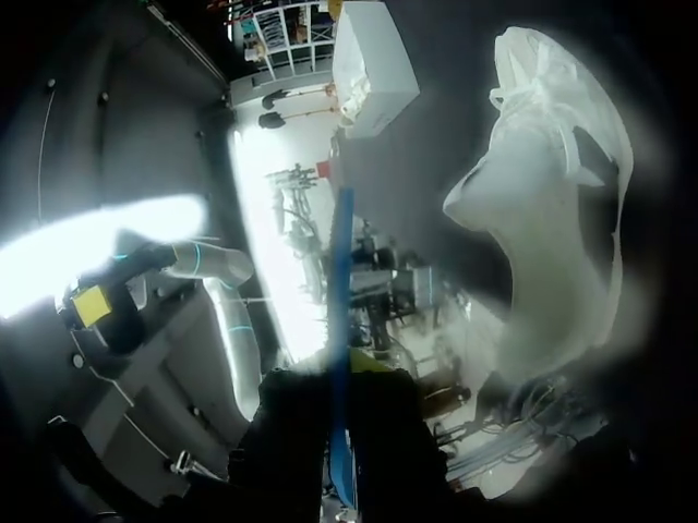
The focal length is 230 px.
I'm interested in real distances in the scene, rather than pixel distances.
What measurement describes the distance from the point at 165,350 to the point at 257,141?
164.95 inches

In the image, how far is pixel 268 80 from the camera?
142.16 inches

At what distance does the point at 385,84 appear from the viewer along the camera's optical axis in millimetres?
316

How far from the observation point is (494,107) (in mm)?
181

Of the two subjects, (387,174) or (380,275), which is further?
(380,275)

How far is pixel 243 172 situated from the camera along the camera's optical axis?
4.247m

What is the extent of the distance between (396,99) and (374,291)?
198.5cm

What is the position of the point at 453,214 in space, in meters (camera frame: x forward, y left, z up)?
(0.121, -0.065, 0.029)

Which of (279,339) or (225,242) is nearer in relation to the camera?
(225,242)

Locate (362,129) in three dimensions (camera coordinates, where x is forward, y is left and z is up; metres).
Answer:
(0.580, -0.060, 0.388)

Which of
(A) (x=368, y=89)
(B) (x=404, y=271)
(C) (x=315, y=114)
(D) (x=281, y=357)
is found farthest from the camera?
(D) (x=281, y=357)

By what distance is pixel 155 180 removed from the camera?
2427 millimetres

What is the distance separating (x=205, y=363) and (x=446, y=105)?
354.1 cm

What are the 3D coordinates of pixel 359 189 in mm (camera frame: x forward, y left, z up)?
(1251, -99, 423)

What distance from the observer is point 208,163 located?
4083 mm

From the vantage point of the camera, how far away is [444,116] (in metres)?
0.291

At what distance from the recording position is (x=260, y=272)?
189.62 inches

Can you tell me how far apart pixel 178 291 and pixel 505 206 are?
3367 mm

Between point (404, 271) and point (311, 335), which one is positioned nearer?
point (404, 271)

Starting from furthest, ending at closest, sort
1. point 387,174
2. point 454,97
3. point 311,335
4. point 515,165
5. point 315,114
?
point 311,335 → point 315,114 → point 387,174 → point 454,97 → point 515,165

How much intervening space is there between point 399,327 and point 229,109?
557.5 centimetres

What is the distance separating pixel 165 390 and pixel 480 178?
7.585 feet

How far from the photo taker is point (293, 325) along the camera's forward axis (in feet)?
16.149
